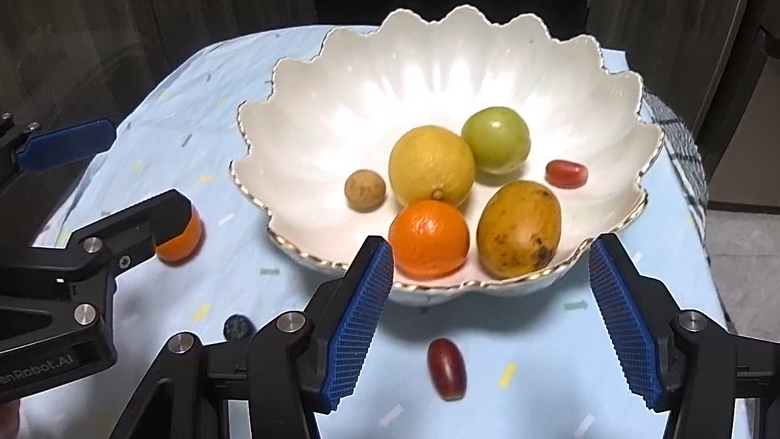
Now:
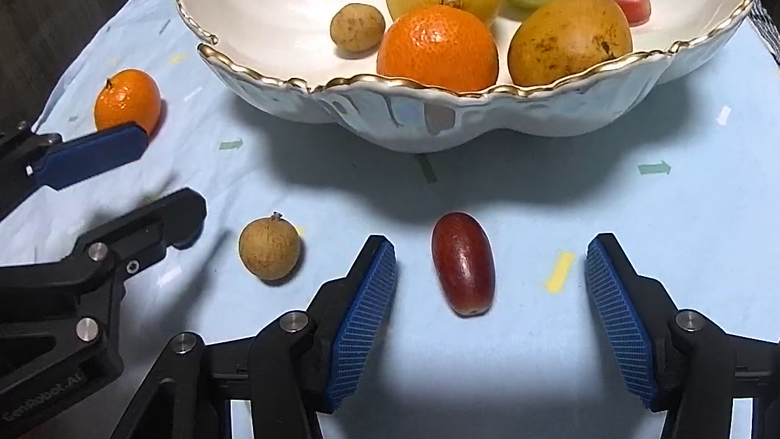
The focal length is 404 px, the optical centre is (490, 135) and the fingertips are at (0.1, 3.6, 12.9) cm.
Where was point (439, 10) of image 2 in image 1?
[430, 206]
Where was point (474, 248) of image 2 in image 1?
[454, 362]
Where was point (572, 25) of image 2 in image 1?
[518, 227]
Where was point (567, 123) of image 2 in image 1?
[513, 293]
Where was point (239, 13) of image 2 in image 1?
[272, 169]
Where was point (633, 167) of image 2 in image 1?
[560, 305]
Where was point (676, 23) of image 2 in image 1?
[604, 191]
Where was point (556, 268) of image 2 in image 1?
[506, 372]
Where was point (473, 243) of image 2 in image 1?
[453, 359]
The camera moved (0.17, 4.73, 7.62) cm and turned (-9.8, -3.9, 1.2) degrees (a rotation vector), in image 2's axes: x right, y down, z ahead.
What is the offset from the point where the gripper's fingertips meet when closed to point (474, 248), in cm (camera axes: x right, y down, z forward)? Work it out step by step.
Same point in image 1: (454, 362)
Lens distortion: too large to triangulate
Depth by eye ≈ 11.8 cm
Right of the camera = (x - centre x) · depth / focal length = (474 - 490) · 11.8 / 404 = -0.5 cm
Down from the camera = (y - centre y) · depth / focal length = (248 - 135) · 11.8 / 404 = 3.3 cm
Offset = (right, down, depth) - fingertips = (-0.5, 3.3, 11.8) - (0.1, 3.6, 12.9) = (-0.6, -0.3, -1.1) cm
If I closed now, would that point be between the fingertips? yes
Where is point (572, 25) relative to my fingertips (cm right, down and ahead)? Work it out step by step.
Same point in image 1: (518, 227)
Lens distortion: small
Without the rotation = (518, 227) rotated by (9.8, 3.9, -1.2) degrees = (546, 156)
Disparity in y = 156 - 25 = 131 px
Pixels from centre = 156 - 135 = 21 px
Depth = (focal length · move down - pixels from centre · move ahead) / disparity = (404 · 4.73 - 21 · 7.62) / 131 = (1910.92 - 160.02) / 131 = 1750.9 / 131 = 13.4 cm
Right of the camera ≈ 2.8 cm
Down from the camera ≈ -3.8 cm
Offset = (right, down, depth) - fingertips = (2.8, -3.8, 13.4) - (0.1, 3.6, 12.9) = (2.7, -7.4, 0.5) cm
If I closed now, would that point be between the fingertips? no
